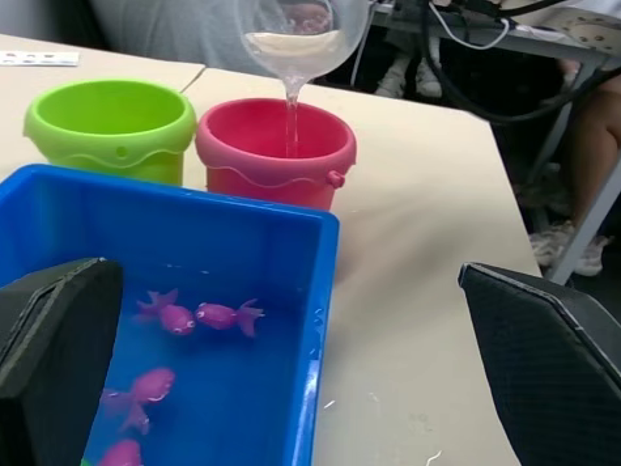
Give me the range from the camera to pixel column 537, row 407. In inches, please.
Depth: 3 inches.
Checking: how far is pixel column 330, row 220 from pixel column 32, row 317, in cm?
The distance is about 23 centimeters.
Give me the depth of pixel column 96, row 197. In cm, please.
Roughly 29 centimeters from the viewpoint.
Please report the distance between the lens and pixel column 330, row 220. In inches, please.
Looks like 11 inches.
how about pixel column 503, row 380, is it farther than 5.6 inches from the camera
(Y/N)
N
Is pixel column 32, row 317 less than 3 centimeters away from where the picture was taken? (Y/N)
N
